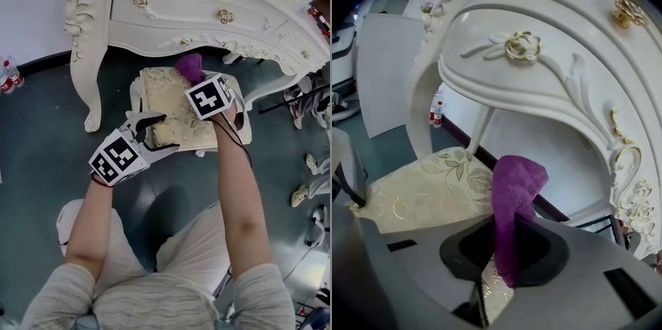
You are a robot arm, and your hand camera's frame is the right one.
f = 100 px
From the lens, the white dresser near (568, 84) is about 50 mm away.
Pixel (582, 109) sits 56 mm from the camera.
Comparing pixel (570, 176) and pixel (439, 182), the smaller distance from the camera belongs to pixel (439, 182).
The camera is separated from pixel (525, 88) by 66 mm.
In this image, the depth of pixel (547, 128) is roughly 432 mm.
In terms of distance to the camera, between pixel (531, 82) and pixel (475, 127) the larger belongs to pixel (475, 127).
